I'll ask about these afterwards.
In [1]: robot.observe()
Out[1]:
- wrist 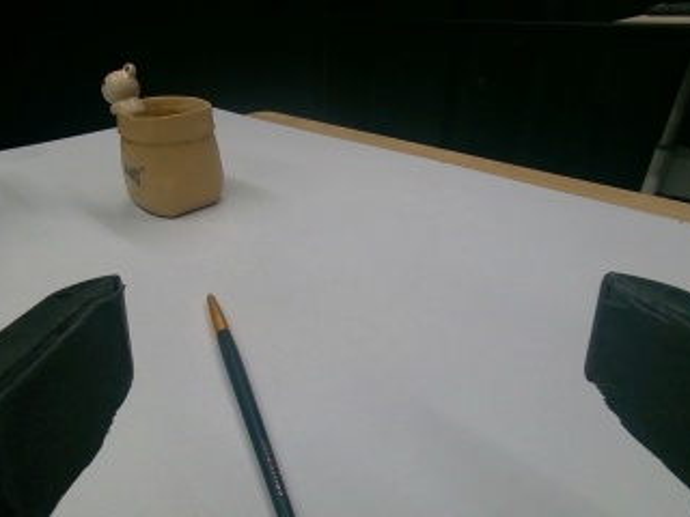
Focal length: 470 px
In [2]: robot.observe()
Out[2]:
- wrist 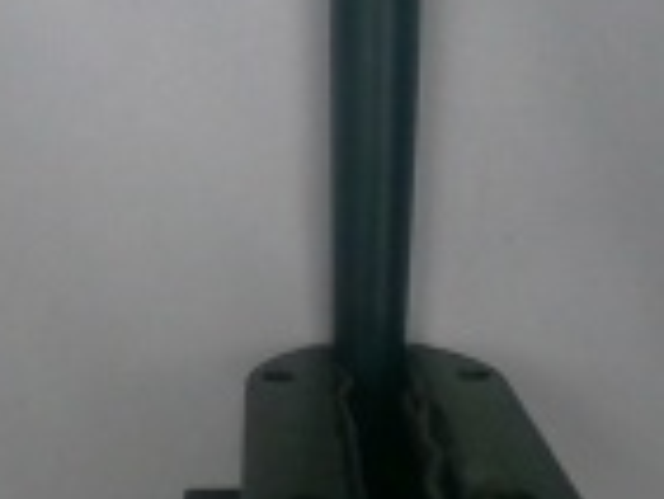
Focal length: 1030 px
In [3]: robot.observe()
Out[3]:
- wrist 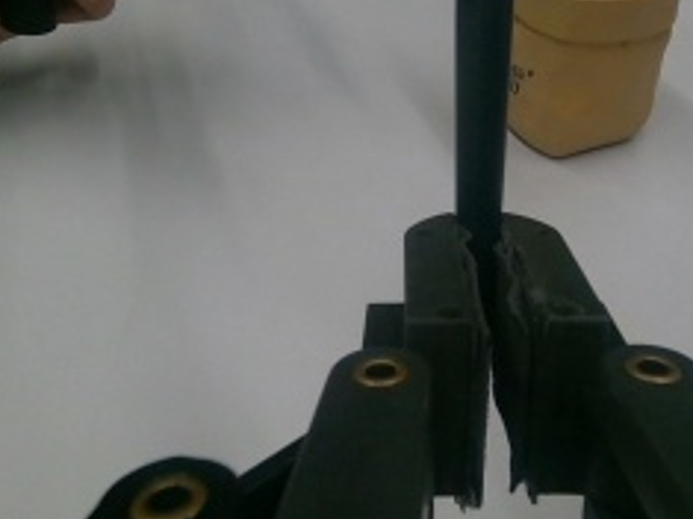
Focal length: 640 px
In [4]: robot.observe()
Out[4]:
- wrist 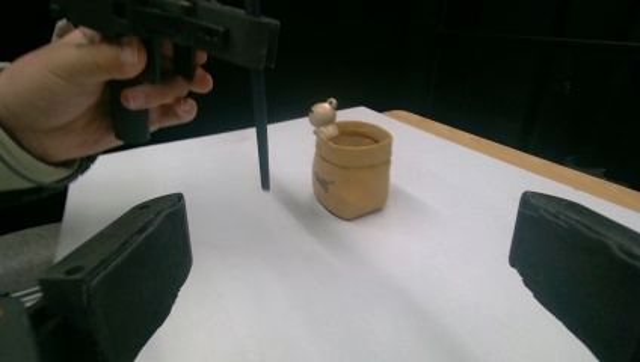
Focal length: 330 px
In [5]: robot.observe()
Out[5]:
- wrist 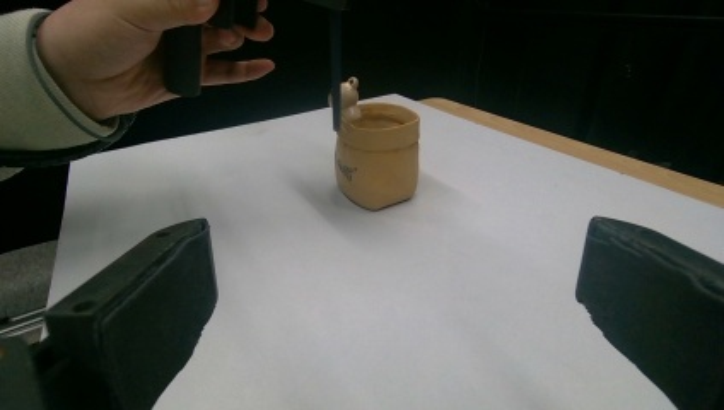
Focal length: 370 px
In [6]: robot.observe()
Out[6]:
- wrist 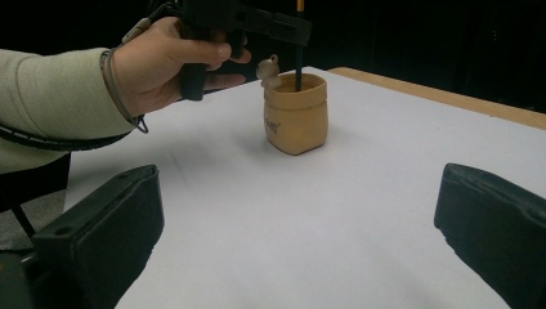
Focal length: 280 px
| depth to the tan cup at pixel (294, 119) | 30.8 cm. |
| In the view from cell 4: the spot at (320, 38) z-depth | 105.3 cm. |
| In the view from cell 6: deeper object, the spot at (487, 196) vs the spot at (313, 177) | The spot at (313, 177). |
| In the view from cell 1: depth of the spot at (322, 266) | 29.5 cm. |
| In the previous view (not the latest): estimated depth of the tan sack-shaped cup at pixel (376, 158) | 30.9 cm. |
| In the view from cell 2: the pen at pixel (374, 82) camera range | 9.5 cm. |
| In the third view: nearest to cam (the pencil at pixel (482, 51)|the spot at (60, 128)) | The pencil at pixel (482, 51). |
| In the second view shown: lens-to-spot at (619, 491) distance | 10.5 cm. |
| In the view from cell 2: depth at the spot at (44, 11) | 9.6 cm. |
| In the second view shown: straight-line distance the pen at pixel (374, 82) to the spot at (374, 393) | 2.8 cm. |
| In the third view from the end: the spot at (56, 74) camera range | 20.0 cm. |
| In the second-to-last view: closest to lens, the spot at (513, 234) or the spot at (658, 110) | The spot at (513, 234). |
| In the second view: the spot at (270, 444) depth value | 7.7 cm. |
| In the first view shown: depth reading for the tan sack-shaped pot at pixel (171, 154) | 33.1 cm. |
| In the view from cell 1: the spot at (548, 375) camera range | 21.5 cm. |
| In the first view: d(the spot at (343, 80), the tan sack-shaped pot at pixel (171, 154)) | 133.9 cm. |
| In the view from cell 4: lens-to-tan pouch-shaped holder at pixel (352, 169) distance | 29.5 cm. |
